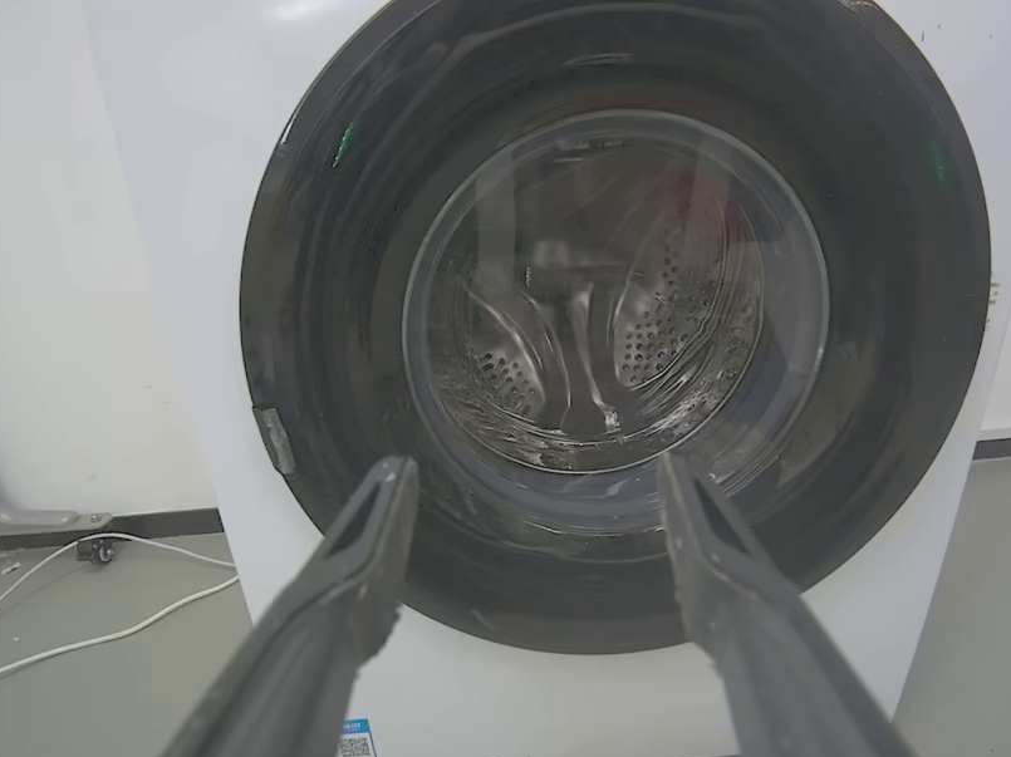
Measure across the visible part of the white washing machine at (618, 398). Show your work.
Actual size ≈ 59.8 cm
Endpoints: (189, 398), (983, 398)
Size in the image = 983 - 189 = 794 px
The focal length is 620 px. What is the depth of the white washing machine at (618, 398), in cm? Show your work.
Depth = focal length · actual size / size in the image = 620 · 59.8 / 794 = 46.7 cm
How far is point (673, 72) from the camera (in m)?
0.356
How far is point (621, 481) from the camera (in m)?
0.538
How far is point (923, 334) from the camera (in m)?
0.420
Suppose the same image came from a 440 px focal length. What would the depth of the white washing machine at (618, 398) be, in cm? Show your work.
Depth = focal length · actual size / size in the image = 440 · 59.8 / 794 = 33.1 cm
